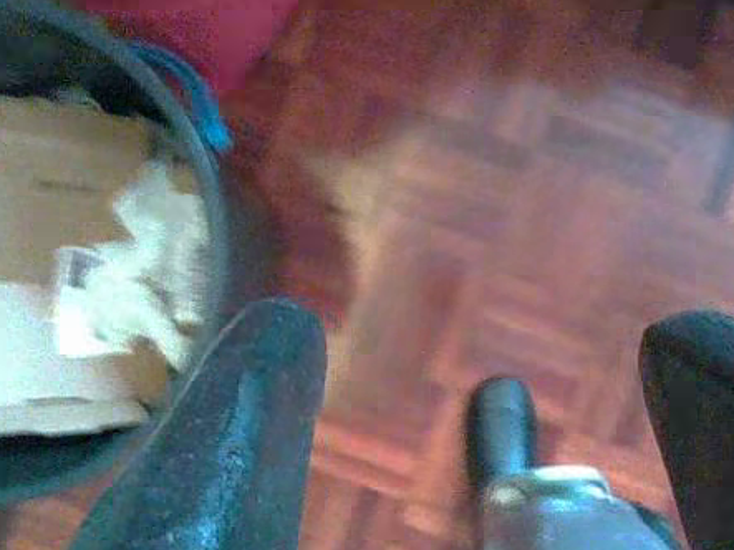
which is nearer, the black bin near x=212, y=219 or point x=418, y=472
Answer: The black bin near x=212, y=219
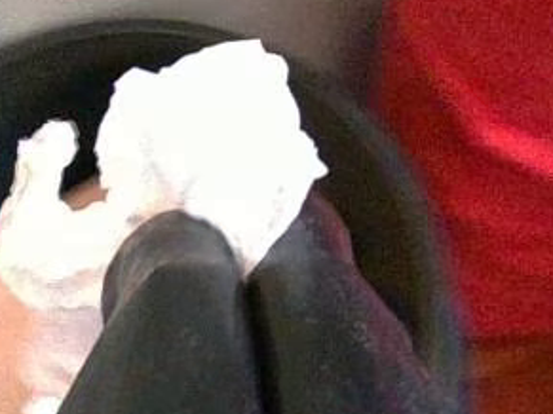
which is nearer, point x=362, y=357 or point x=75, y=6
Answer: Point x=362, y=357
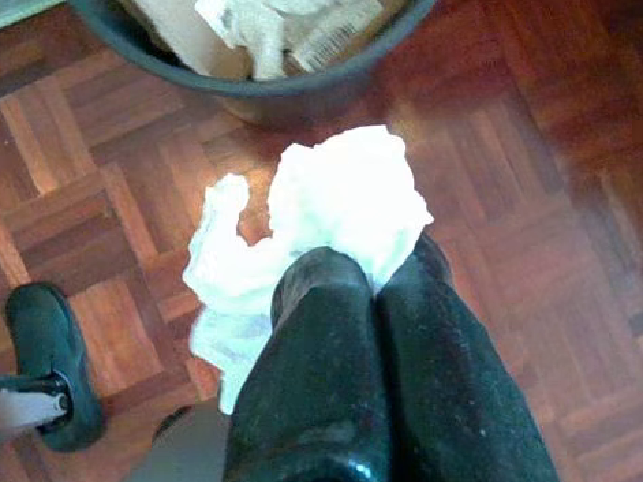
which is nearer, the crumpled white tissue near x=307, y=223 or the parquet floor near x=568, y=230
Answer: The crumpled white tissue
